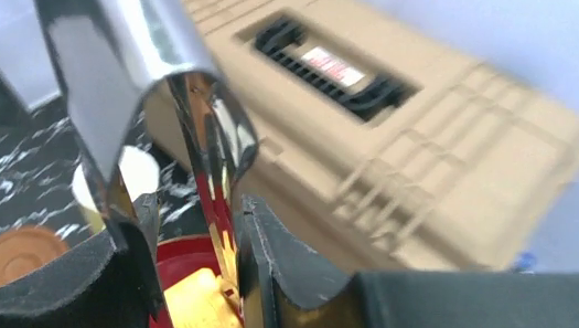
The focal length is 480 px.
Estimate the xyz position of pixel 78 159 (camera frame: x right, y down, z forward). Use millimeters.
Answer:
(-279, -5, 602)

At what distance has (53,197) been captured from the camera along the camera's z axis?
1.839ft

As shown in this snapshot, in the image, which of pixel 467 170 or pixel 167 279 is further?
pixel 167 279

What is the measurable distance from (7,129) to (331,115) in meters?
0.248

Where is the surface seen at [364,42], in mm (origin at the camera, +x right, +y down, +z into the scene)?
(72, -120, 481)

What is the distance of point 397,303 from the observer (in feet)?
0.113

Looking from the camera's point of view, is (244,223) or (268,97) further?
(268,97)

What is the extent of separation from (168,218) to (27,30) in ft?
1.118

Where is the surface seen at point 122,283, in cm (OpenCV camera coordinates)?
(-2.9, 2.1, 8.0)

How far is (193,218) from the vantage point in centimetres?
57.3

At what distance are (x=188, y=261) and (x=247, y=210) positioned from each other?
0.423 meters

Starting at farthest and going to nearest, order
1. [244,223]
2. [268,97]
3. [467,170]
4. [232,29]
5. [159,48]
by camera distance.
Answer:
[232,29] → [268,97] → [467,170] → [244,223] → [159,48]

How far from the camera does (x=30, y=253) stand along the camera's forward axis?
501 mm

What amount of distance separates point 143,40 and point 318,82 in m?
0.378

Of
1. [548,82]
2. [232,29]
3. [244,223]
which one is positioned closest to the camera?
[244,223]

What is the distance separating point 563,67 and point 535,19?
53 millimetres

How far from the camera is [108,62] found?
74 millimetres

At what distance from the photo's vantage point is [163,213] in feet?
1.877

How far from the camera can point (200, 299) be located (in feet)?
0.906

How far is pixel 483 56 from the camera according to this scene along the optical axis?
0.532 meters

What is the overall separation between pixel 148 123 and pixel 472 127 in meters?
0.391

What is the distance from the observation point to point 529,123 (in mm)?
438

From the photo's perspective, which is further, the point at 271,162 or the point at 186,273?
the point at 186,273
